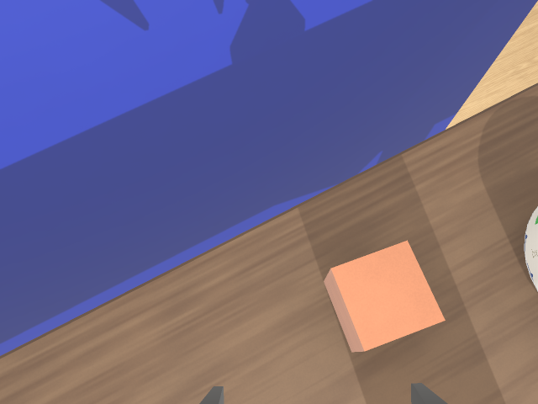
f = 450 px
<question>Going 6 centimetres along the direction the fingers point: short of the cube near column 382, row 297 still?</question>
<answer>Yes</answer>
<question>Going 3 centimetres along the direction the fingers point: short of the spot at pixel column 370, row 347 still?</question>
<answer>Yes</answer>
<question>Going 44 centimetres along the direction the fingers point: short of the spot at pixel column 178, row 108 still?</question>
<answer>No</answer>
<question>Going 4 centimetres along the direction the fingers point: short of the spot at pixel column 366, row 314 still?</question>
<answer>Yes</answer>
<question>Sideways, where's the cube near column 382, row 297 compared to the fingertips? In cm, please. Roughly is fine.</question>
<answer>Right: 4 centimetres</answer>
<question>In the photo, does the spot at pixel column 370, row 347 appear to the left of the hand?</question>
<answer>No</answer>
